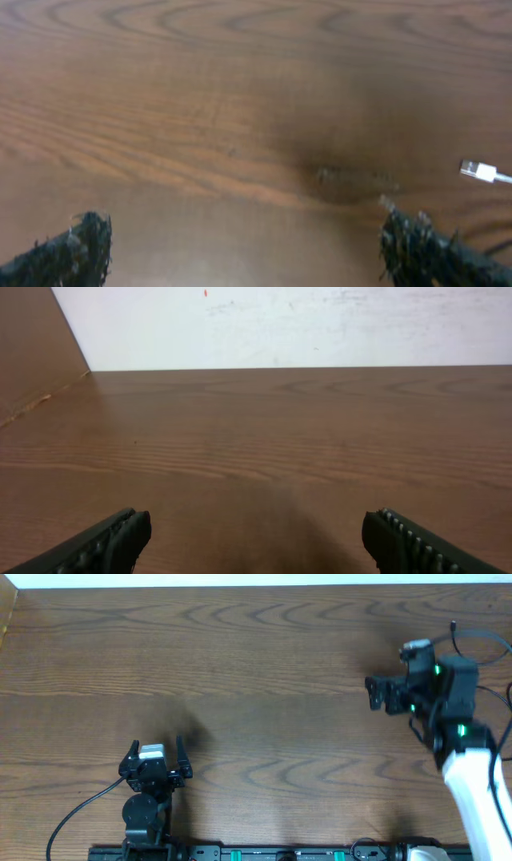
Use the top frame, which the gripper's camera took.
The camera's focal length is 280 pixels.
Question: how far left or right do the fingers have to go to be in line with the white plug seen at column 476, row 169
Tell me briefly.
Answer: Approximately 9.4 inches to the right.

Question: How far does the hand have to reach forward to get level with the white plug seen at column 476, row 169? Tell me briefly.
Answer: Around 6.6 inches to go.

